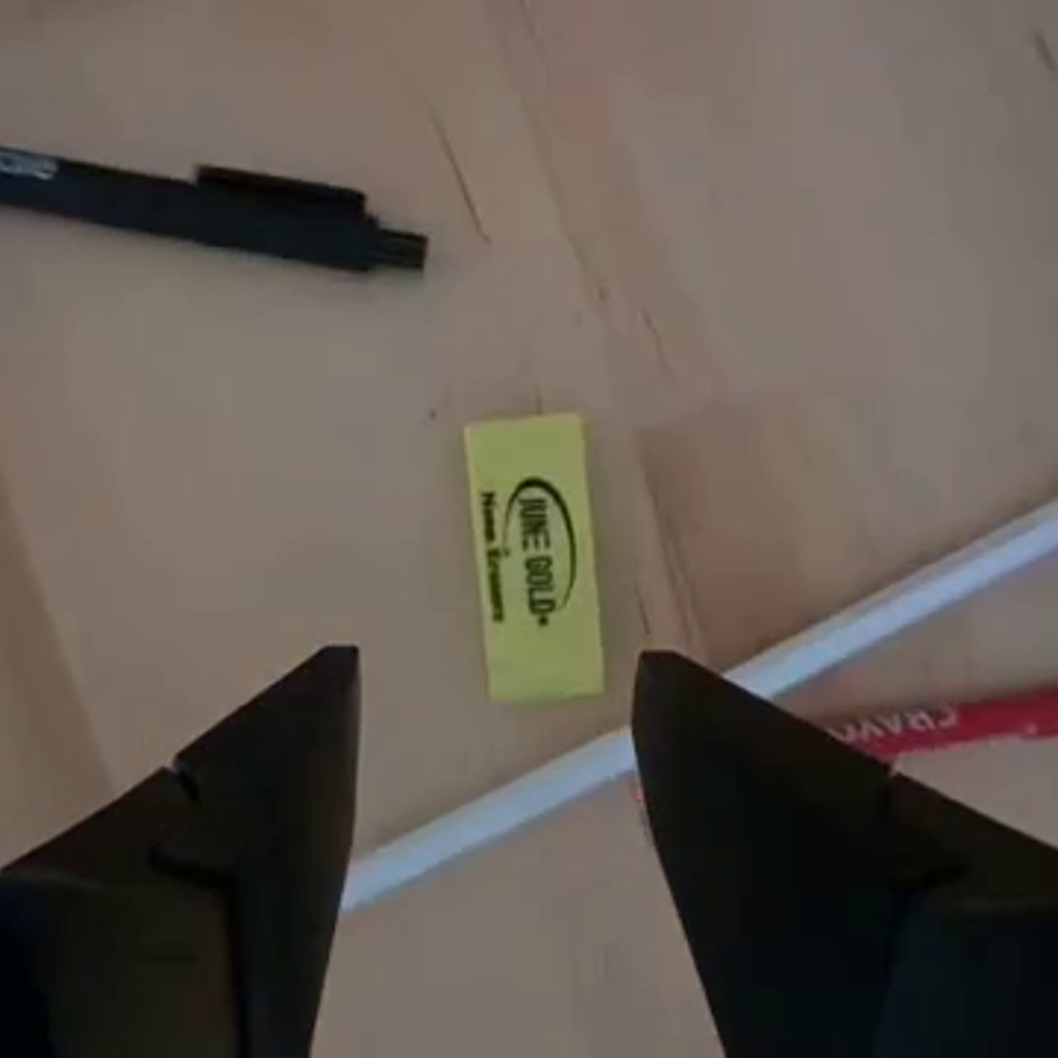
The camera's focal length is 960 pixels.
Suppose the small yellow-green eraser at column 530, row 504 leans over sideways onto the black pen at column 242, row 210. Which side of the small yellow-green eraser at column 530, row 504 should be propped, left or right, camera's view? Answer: Left.
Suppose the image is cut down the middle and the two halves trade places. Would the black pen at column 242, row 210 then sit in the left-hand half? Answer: No.
